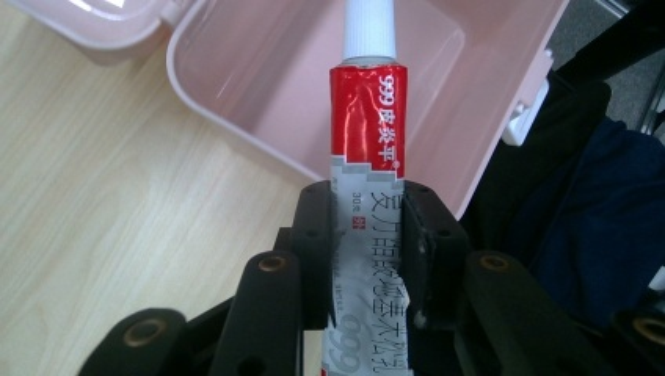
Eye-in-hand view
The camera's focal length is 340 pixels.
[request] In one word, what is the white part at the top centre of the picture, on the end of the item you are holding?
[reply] Cap
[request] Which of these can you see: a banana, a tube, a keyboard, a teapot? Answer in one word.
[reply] Tube
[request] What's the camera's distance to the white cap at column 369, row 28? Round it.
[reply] 9 cm
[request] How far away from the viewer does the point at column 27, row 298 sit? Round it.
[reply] 25 cm
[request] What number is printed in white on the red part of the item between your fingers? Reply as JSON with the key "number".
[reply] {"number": "999"}
